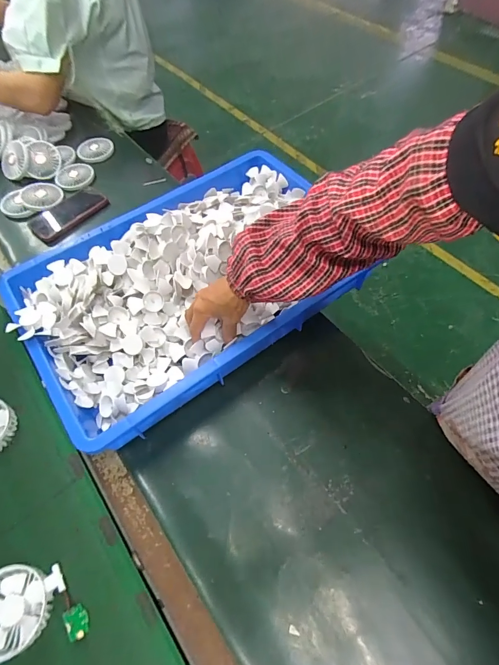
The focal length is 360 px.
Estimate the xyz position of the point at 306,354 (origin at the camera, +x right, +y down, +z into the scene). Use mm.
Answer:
(94, 38, 588)

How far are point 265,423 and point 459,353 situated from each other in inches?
42.00

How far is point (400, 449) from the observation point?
1.615ft

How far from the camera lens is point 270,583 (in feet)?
1.36

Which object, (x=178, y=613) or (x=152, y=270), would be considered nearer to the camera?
(x=178, y=613)

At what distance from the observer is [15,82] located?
0.80 m

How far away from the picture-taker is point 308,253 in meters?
0.41

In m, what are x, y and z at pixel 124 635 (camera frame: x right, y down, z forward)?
(-0.143, 0.348, 0.400)

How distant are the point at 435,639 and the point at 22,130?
1.25 m

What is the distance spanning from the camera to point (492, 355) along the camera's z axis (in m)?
0.34

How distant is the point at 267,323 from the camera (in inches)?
21.06

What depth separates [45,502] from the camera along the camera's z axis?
484 millimetres

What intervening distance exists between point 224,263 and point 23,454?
0.41 metres

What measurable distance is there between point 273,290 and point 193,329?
0.15 metres

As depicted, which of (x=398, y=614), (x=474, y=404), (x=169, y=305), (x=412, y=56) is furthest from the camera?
(x=412, y=56)

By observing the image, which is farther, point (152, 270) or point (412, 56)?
point (412, 56)

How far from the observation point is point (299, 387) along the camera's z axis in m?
0.56

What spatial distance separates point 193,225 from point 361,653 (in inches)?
25.33

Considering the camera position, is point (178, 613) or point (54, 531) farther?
point (54, 531)

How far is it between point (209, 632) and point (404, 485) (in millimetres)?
295

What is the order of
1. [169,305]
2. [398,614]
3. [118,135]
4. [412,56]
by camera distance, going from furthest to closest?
1. [412,56]
2. [118,135]
3. [169,305]
4. [398,614]

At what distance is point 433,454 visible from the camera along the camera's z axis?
47.9 centimetres

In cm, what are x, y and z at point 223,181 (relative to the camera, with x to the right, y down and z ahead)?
(-5.3, -31.1, 75.9)
